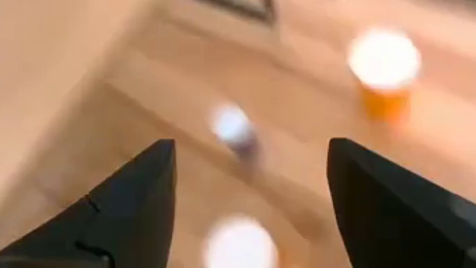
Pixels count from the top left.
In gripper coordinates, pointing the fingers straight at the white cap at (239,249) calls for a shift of 0.2 centimeters right and 13.3 centimeters down.
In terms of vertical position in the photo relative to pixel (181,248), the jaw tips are further up.
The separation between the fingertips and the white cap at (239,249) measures 18.2 centimeters.
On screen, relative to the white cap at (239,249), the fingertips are higher.
